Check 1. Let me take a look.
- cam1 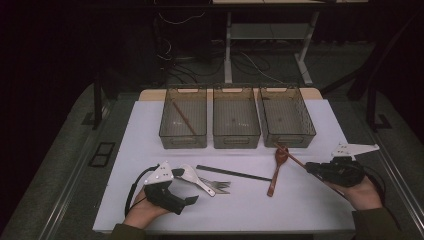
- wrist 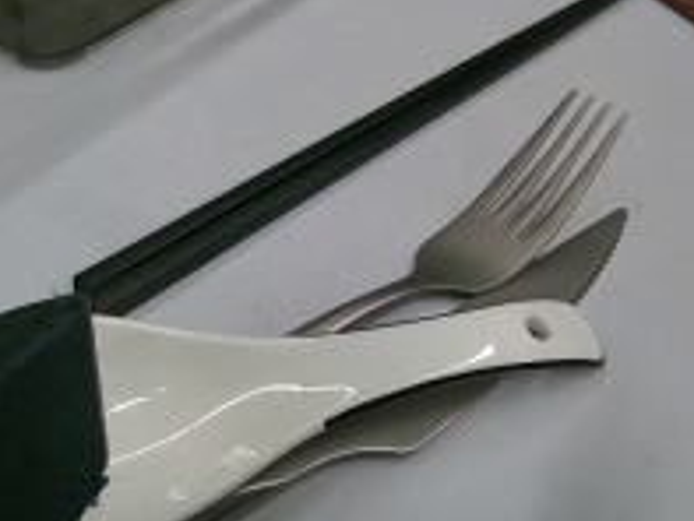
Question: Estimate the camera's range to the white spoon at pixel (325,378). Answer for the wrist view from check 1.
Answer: I'd estimate 13.9 centimeters.

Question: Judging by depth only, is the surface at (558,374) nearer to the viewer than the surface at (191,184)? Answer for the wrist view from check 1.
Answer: Yes.

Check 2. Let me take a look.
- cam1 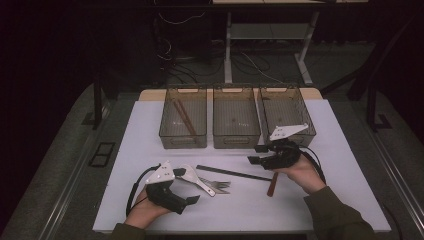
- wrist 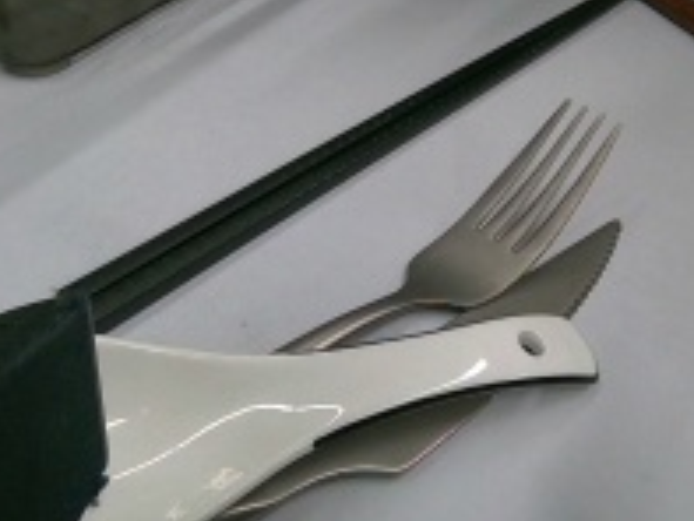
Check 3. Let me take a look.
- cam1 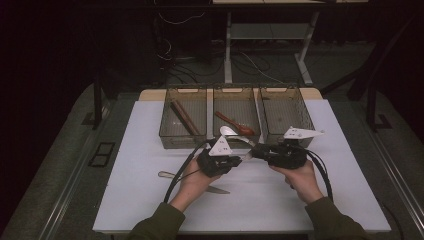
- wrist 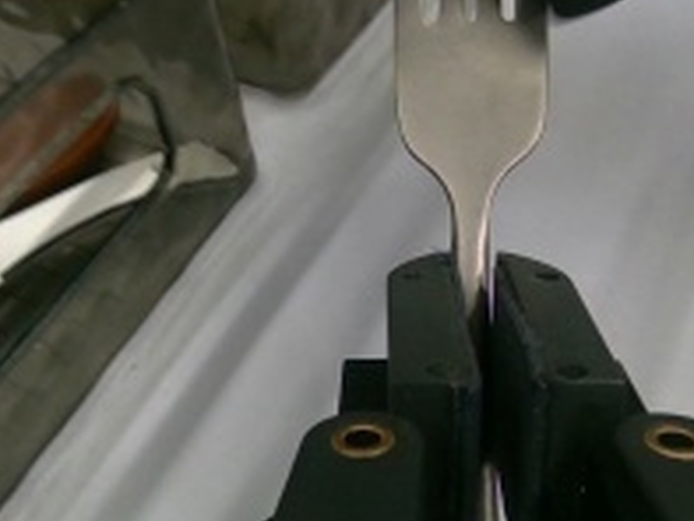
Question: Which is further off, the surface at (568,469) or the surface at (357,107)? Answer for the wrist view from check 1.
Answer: Probably the surface at (357,107).

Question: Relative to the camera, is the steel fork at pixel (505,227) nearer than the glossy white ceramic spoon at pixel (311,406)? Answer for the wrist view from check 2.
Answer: No.

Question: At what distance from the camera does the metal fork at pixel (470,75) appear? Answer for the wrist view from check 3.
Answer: Somewhere near 11.8 centimeters.

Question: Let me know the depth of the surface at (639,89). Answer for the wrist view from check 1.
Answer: About 24.2 centimeters from the camera.

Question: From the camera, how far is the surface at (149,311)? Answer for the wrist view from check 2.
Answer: It's about 17.0 centimeters away.

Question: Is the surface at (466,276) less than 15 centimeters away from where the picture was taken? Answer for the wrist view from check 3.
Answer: Yes.

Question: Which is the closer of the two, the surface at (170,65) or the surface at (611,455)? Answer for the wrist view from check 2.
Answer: Should be the surface at (611,455).

